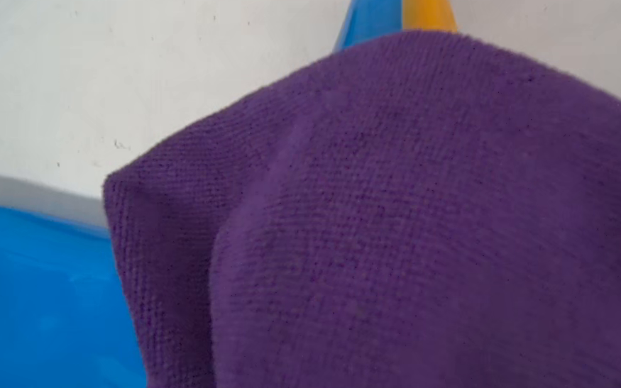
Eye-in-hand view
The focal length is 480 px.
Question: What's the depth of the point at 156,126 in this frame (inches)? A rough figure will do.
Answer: 11 in.

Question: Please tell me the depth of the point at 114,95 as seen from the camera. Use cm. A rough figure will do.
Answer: 28 cm.

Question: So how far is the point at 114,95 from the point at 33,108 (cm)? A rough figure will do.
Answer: 5 cm.

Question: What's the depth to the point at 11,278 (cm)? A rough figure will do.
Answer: 26 cm.

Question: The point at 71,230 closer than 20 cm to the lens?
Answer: No.

